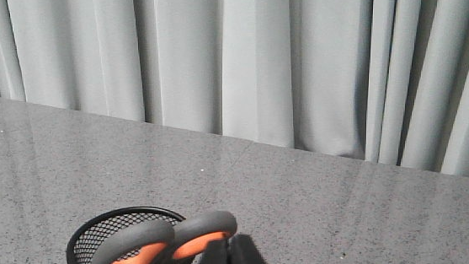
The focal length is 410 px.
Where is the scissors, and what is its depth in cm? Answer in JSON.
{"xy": [146, 261], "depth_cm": 22.9}
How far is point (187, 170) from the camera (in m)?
0.607
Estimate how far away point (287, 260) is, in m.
0.430
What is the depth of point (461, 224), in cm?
50.2
